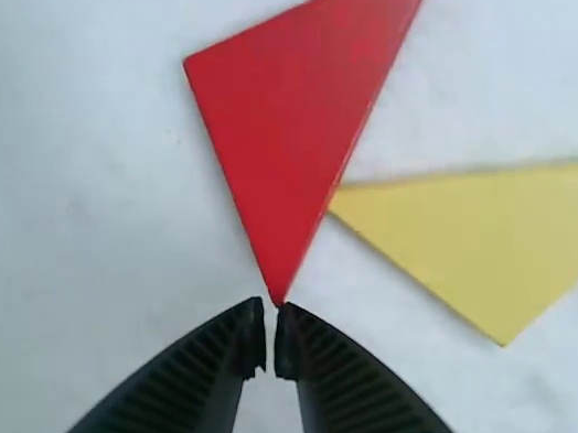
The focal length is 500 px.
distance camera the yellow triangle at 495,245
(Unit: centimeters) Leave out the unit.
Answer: 13.9
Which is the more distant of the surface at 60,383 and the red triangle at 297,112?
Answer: surface at 60,383
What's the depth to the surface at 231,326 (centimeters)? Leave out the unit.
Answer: 11.3
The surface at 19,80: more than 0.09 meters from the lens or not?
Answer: yes
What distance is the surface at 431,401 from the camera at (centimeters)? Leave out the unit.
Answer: 16.1
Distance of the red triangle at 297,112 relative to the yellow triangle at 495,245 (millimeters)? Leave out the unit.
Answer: 65
